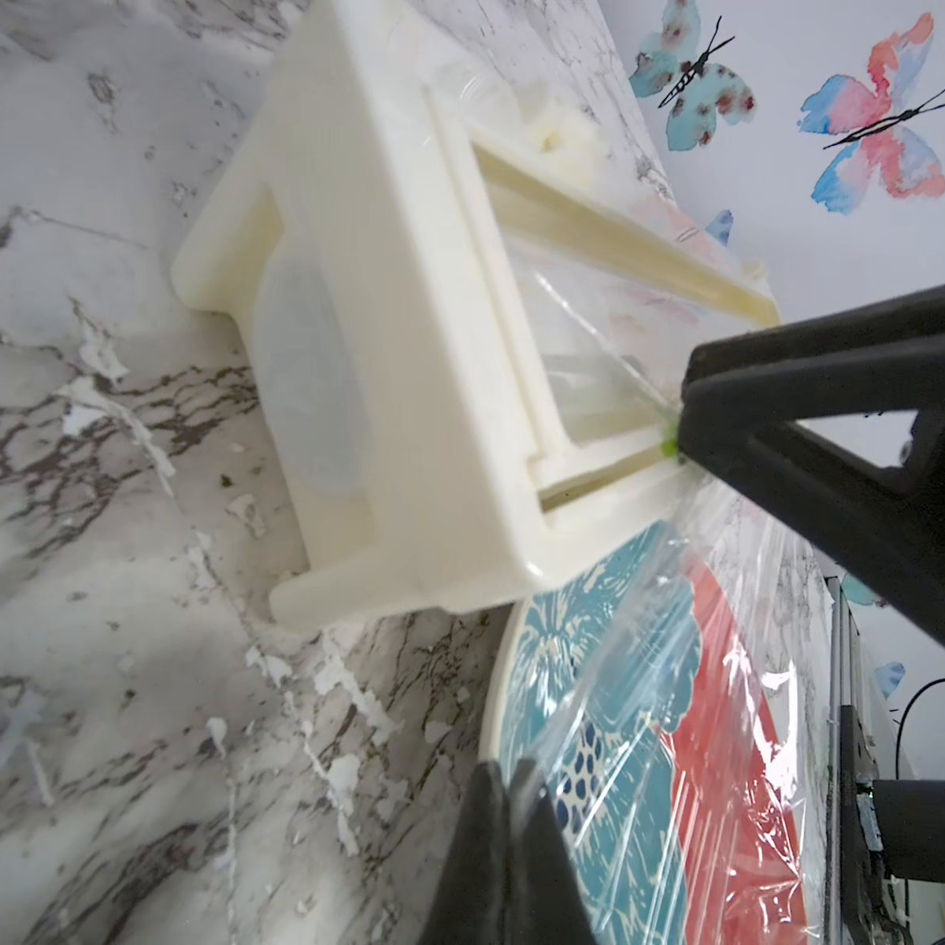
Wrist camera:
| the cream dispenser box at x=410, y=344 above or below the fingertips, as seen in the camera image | Above |
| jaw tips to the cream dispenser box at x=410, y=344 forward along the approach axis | 0.015 m |
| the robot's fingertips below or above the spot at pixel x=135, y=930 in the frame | Above |
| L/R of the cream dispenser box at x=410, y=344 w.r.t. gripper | Left |
